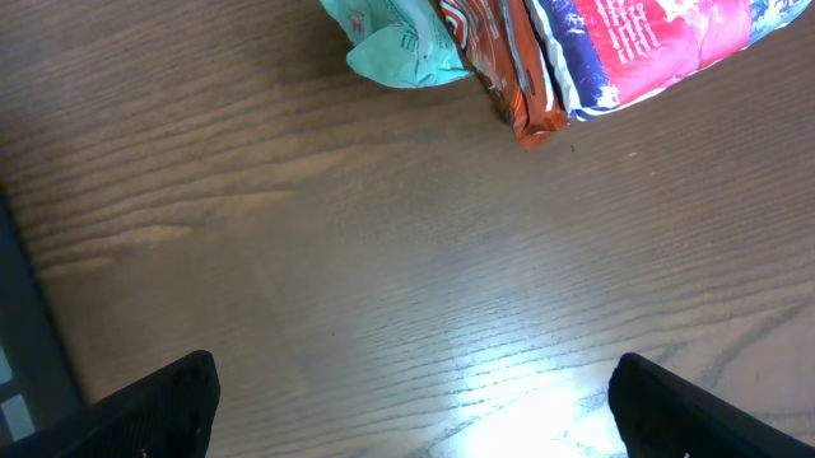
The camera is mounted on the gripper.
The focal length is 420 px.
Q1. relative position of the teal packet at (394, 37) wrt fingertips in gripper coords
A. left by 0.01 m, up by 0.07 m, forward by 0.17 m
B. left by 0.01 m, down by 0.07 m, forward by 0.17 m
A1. A.

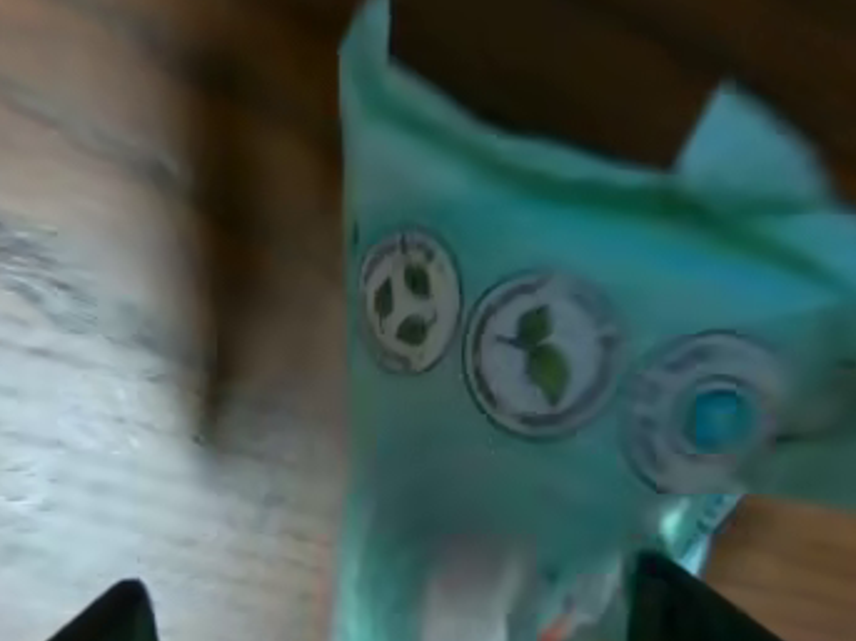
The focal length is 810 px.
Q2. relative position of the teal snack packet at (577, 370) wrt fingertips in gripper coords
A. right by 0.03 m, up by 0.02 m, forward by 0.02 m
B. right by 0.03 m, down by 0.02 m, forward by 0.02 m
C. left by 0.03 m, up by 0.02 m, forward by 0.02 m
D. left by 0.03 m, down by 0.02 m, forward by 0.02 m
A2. A.

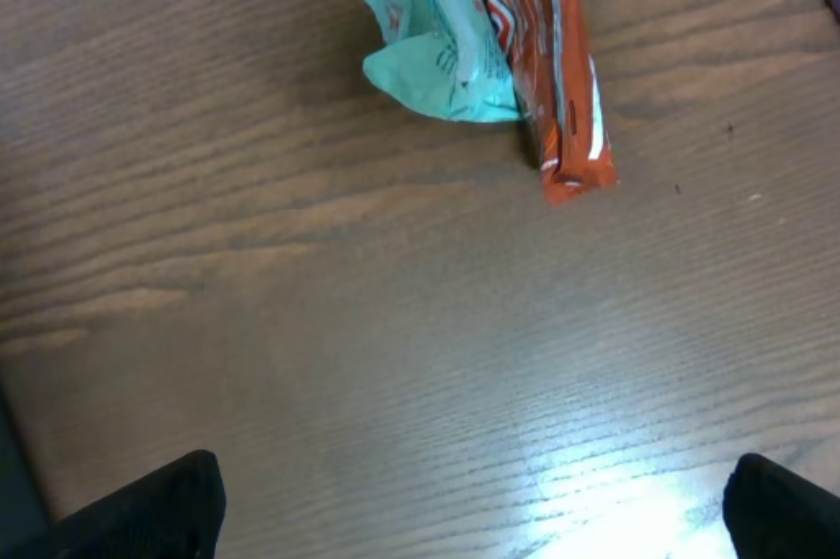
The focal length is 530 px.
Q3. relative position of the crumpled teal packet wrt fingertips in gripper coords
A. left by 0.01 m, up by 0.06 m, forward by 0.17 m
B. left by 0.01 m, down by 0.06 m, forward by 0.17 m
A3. A.

